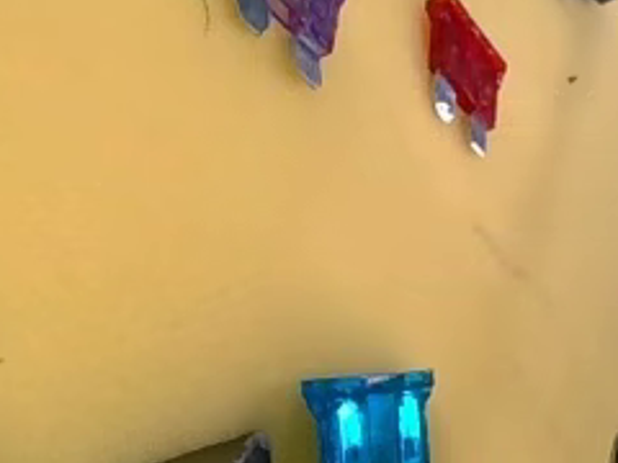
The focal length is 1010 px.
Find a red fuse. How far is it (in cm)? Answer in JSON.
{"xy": [464, 65], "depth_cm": 15.1}
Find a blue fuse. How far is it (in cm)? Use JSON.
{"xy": [366, 415], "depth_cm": 10.0}
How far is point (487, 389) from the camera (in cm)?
13.6
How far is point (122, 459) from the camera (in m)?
0.082
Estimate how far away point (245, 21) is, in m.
0.109
